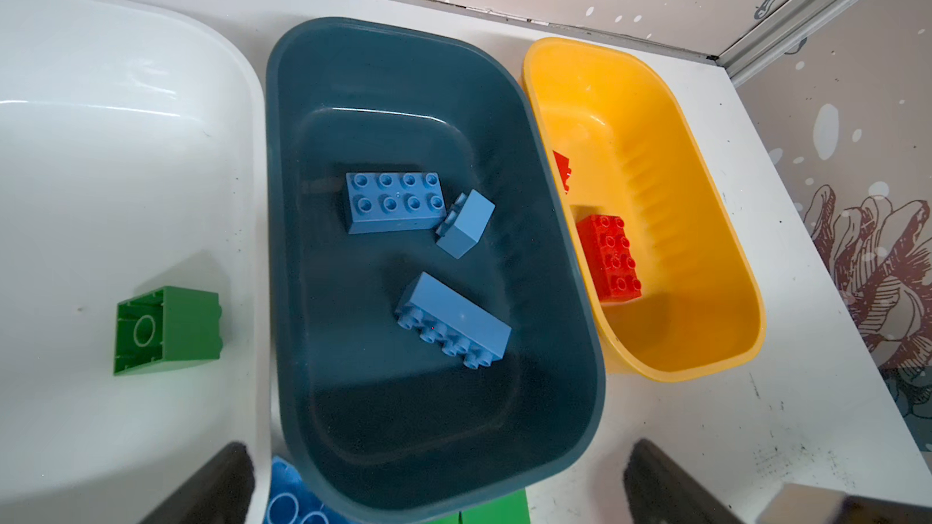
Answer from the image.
Imagine the robot picked up the yellow tub at (664, 150) and placed it at the white tub at (37, 79). Would it have moved the object closer to the camera or farther from the camera?
=> closer
Does 110 mm of forward motion undershoot the teal tub at (400, 79), in terms of where the gripper's fingertips end up? Write 1 for yes and 0 for no.
=> 1
Horizontally in the photo, is the path from the teal tub at (400, 79) to the white tub at (37, 79) to the right or to the left?
=> left
To place the yellow tub at (664, 150) at the teal tub at (400, 79), which direction across the image would it travel, left or right?
=> left
